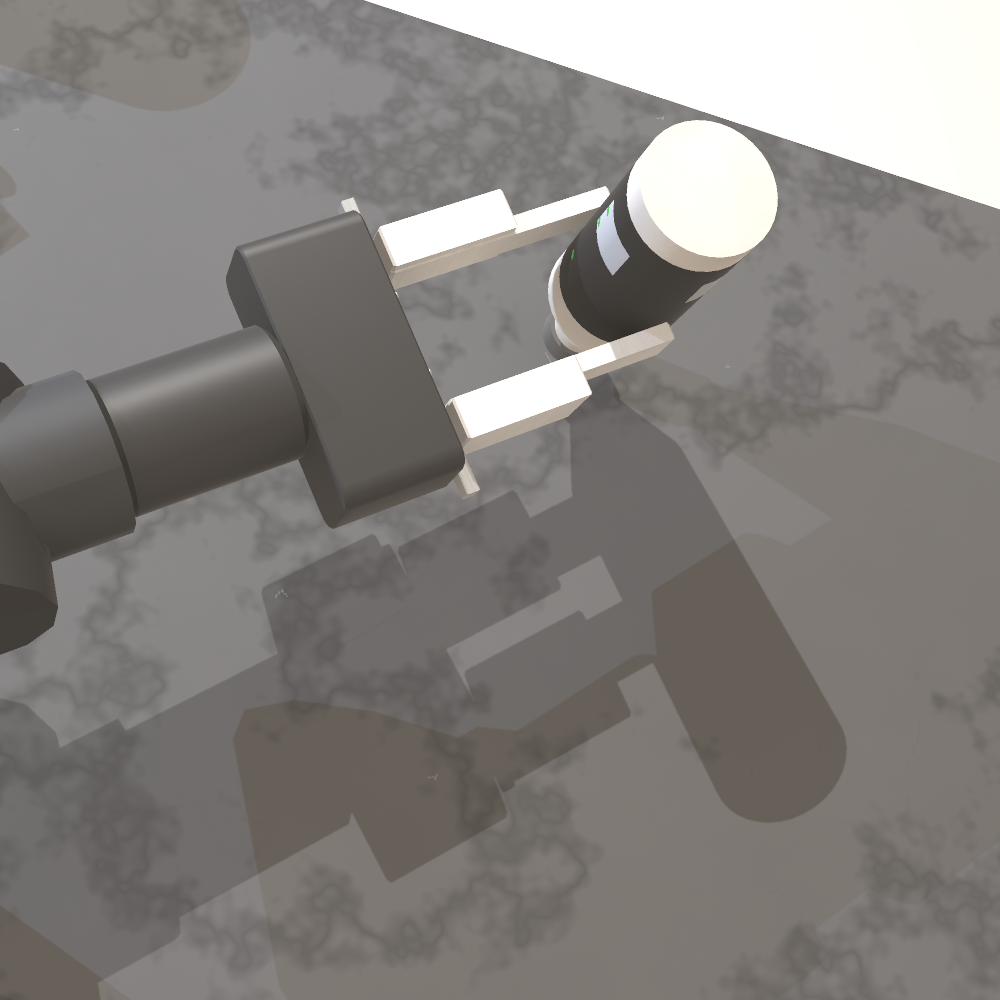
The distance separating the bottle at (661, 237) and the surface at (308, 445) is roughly 6.3 in.
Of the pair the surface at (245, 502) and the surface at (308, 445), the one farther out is the surface at (245, 502).
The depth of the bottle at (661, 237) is 25.9 in.
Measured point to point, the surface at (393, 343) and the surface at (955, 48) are 60.9 in apart.
